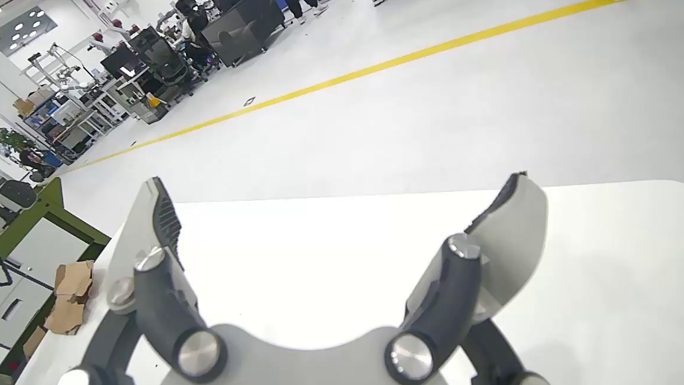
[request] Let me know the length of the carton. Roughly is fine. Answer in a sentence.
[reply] It measures roughly 0.15 m.
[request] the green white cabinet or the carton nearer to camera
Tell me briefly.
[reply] The carton.
